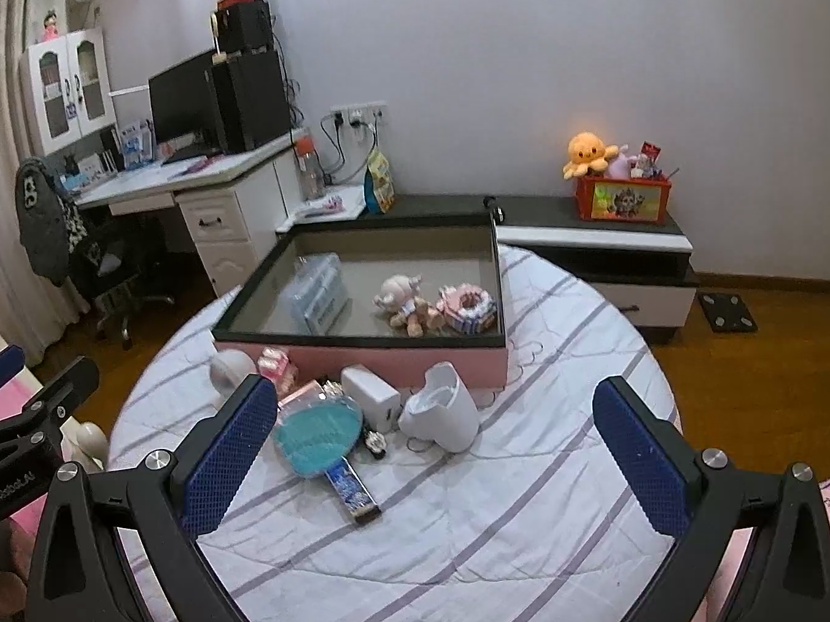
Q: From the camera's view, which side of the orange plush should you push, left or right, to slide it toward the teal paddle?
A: right
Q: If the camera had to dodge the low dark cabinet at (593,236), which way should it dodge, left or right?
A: left
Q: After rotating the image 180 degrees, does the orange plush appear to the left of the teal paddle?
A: yes
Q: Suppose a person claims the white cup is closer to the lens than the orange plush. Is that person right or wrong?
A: right
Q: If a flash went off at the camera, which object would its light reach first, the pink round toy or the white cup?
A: the white cup
